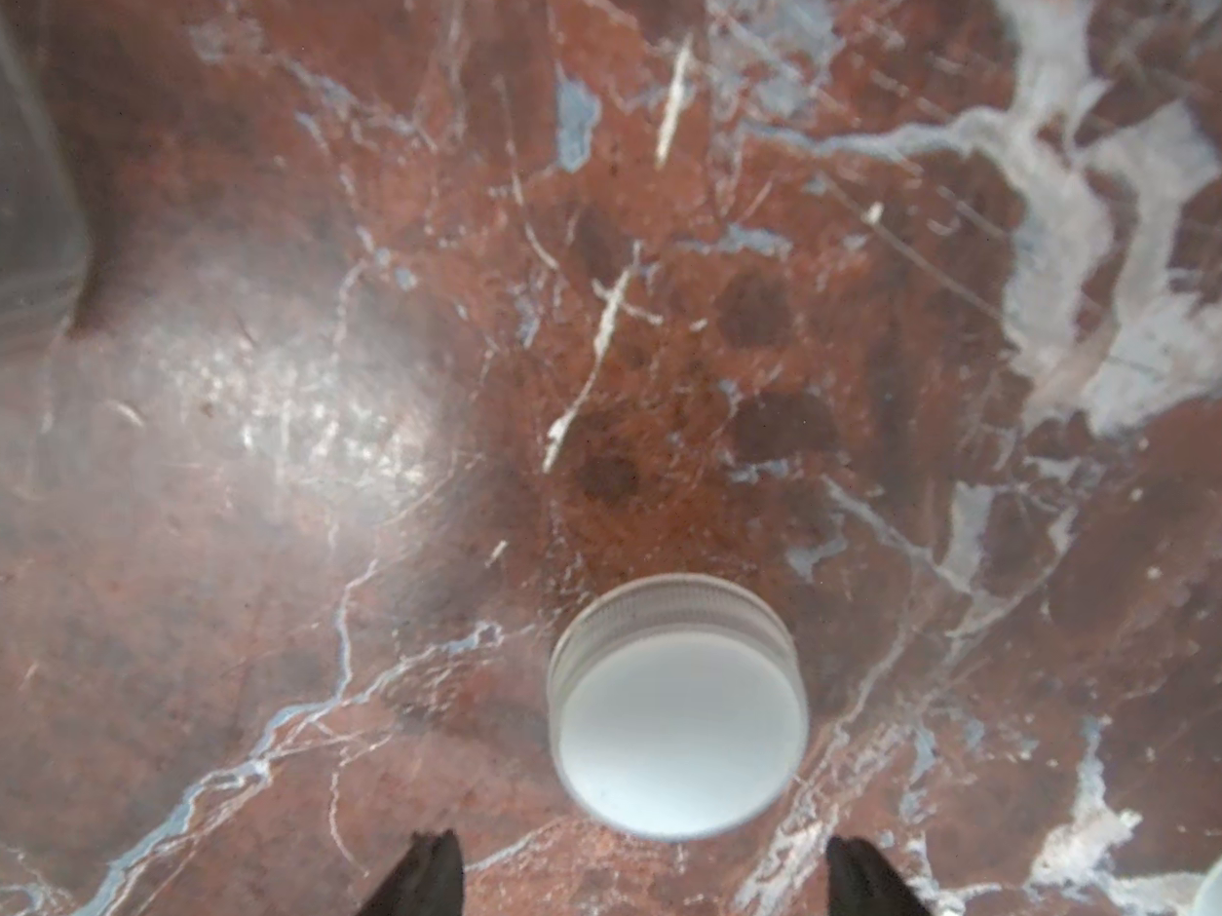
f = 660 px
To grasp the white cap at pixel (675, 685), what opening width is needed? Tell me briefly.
Just about 0.038 m.
